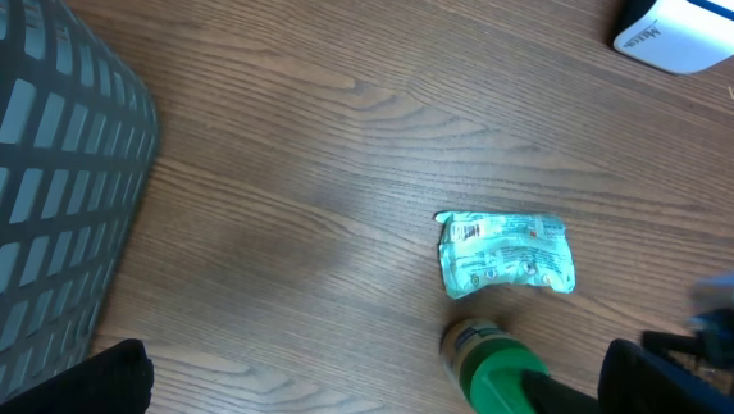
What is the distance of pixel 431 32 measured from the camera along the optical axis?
0.39m

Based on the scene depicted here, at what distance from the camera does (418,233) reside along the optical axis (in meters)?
0.40

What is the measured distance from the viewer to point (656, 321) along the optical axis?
0.42 m

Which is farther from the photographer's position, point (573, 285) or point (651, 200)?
point (651, 200)

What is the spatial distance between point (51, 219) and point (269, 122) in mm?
202

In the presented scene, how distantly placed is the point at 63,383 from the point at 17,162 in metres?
0.15

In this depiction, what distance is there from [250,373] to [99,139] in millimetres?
251

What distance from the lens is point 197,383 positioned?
1.251ft

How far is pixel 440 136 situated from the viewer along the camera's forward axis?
394 millimetres

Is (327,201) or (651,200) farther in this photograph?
(651,200)

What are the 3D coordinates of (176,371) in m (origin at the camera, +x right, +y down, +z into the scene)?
(-0.179, 0.154, 0.379)

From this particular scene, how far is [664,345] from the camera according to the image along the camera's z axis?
0.906 feet

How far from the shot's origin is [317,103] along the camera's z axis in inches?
15.06

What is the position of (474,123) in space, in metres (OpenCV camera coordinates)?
(0.101, -0.078, 0.397)

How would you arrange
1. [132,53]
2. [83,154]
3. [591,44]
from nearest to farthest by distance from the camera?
[83,154] → [132,53] → [591,44]

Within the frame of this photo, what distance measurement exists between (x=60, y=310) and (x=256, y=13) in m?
0.28

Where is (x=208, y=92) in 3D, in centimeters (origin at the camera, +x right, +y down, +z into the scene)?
(-14.3, -10.3, 37.3)

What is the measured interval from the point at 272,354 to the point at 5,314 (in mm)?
226

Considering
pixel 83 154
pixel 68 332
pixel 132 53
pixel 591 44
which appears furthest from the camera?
pixel 591 44

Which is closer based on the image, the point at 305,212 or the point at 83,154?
the point at 83,154

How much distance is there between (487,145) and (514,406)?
0.23 metres

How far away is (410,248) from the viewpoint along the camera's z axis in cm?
39.6

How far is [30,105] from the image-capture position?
17.0cm
